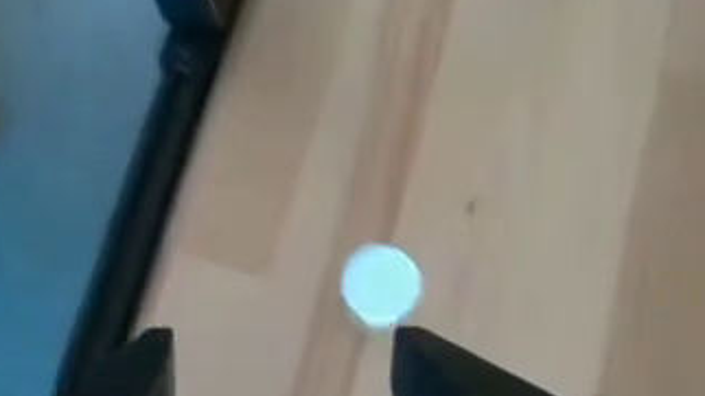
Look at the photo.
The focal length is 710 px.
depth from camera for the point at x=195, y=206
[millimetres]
That's 319mm.

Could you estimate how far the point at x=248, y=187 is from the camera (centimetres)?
Roughly 32.1cm from the viewpoint.

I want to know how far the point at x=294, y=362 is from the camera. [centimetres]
That's 29.8cm.

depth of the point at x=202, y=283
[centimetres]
About 30.8cm.

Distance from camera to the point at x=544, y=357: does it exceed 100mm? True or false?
true

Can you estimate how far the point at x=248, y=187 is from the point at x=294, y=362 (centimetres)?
roughly 8.1cm

